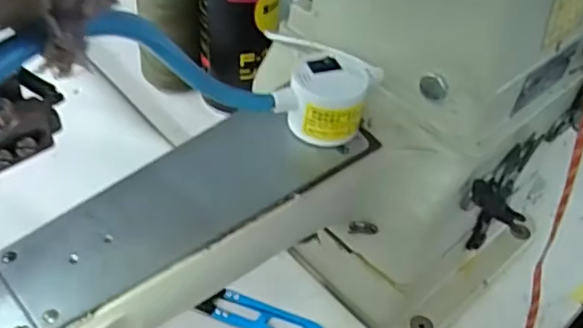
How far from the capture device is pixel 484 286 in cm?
41.4

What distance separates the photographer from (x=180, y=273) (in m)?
0.240

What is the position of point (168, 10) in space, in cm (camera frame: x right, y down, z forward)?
(-10.3, -12.9, 49.7)

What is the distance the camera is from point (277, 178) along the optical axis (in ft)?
0.883

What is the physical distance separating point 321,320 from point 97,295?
179 mm

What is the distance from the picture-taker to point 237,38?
47.2cm

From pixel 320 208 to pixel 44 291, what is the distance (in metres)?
0.128

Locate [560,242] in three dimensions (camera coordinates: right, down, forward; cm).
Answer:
(21.4, 6.2, 46.8)

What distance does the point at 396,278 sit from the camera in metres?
0.346

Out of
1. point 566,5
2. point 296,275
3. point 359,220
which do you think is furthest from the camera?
point 296,275

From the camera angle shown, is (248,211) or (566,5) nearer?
(248,211)

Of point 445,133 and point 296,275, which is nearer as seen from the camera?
point 445,133

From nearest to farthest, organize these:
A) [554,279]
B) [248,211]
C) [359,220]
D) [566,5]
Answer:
[248,211]
[566,5]
[359,220]
[554,279]

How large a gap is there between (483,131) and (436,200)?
4.2 centimetres

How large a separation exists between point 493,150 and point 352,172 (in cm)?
8.0

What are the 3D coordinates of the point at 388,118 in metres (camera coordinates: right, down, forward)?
(0.050, -0.024, 0.303)

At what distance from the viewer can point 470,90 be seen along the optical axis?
0.911 ft

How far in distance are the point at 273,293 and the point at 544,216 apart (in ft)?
0.795

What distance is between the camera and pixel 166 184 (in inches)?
10.17

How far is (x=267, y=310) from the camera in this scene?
36.8 centimetres

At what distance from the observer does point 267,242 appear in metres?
0.274

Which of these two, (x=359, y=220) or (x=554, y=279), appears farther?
(x=554, y=279)

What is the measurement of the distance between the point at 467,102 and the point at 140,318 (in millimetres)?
177
